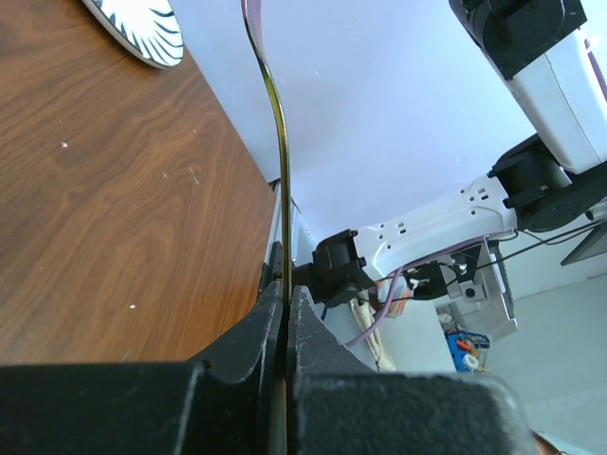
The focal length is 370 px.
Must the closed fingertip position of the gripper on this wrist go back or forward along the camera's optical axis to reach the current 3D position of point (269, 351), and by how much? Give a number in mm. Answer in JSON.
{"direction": "back", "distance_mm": 65}

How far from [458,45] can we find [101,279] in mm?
640

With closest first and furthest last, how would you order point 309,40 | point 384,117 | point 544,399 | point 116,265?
point 116,265 → point 309,40 → point 384,117 → point 544,399

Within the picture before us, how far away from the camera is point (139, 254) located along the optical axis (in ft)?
1.081

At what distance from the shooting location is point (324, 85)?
2.191ft

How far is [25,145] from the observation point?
26.0 centimetres

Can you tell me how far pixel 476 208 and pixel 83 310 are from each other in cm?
41.5

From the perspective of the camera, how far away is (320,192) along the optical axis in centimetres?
80.3

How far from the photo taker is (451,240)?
467 mm

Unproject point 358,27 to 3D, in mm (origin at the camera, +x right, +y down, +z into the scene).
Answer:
(82, -337, 609)

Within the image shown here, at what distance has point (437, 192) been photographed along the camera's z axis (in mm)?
800

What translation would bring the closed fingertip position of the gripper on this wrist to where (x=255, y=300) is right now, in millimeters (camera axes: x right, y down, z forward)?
(-66, 71, 360)

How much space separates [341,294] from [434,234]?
0.475ft

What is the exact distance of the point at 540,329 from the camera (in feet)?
9.571

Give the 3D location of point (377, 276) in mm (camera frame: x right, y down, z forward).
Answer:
(92, 62, 499)

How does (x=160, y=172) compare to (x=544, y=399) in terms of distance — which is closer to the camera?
(x=160, y=172)

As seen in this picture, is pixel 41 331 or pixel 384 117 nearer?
pixel 41 331

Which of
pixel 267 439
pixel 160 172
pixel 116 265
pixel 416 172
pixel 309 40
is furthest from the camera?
pixel 416 172

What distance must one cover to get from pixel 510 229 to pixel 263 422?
1.511ft

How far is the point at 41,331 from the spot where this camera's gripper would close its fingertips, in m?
0.179

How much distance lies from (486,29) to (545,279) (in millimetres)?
3312

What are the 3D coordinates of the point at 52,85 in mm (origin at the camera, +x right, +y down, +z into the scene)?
(-213, -120, 302)

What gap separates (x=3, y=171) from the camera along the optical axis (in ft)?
0.783

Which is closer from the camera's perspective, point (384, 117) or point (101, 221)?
point (101, 221)

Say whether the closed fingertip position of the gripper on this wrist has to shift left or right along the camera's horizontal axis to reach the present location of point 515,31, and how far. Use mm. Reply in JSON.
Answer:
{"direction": "right", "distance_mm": 143}

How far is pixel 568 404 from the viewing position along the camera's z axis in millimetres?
2564

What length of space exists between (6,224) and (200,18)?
510 millimetres
